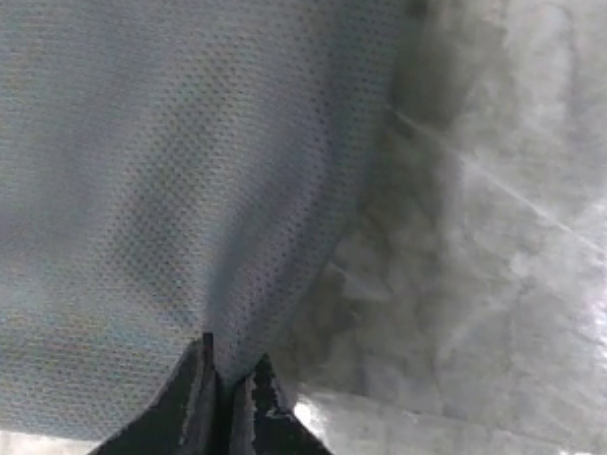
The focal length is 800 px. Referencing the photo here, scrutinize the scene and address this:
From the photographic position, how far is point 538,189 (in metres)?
0.134

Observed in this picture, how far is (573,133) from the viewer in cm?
13.1

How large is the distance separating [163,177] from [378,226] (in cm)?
4.0

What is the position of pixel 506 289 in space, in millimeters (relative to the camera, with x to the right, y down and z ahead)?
(35, 11, 139)

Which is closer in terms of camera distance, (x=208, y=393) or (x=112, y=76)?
(x=208, y=393)

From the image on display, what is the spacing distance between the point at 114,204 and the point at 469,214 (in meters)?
0.065

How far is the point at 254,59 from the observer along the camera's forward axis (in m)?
0.135

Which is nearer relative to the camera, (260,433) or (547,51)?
(260,433)

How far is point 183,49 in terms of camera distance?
0.139m

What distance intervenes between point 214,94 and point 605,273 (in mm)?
73

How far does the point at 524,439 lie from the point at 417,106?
0.210 ft

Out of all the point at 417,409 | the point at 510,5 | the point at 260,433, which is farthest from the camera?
the point at 417,409

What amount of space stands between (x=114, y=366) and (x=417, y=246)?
6.5cm

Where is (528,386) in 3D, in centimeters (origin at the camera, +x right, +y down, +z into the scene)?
(4.0, 2.9, 14.3)

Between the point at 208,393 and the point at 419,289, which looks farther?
the point at 419,289

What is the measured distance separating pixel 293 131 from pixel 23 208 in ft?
0.192

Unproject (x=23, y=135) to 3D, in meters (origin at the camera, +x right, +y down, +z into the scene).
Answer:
(-0.054, -0.018, 0.151)

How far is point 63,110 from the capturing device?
0.148m

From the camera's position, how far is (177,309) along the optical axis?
0.152 metres

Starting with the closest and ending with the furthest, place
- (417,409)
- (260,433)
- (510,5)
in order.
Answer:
1. (260,433)
2. (510,5)
3. (417,409)

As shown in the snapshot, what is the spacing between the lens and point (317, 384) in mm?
152

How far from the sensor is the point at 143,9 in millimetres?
140

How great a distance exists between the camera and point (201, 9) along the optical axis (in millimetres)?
136
